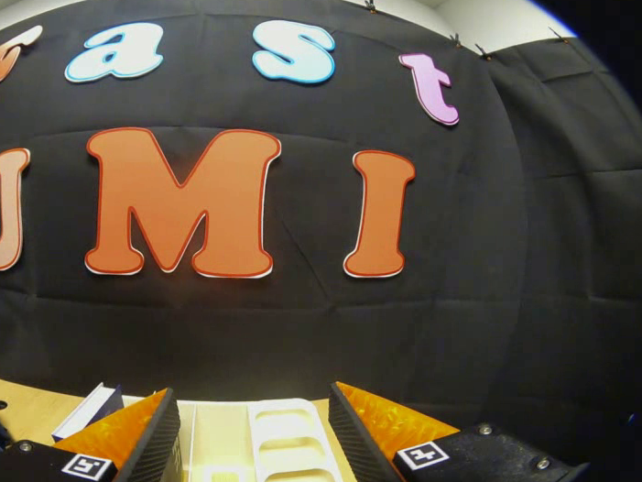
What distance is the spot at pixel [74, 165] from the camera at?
39.9 centimetres
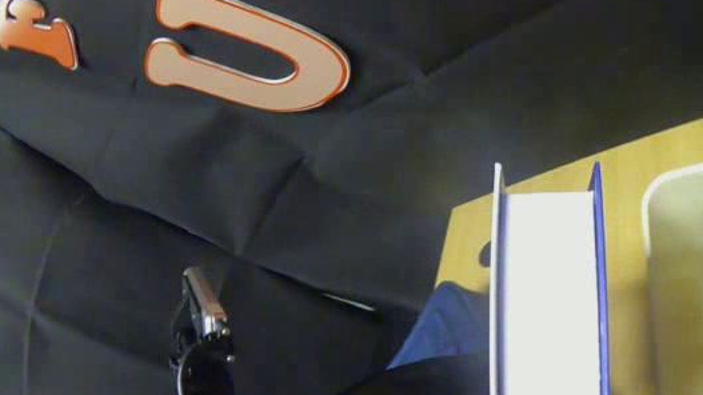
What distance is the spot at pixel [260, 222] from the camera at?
89.7 centimetres
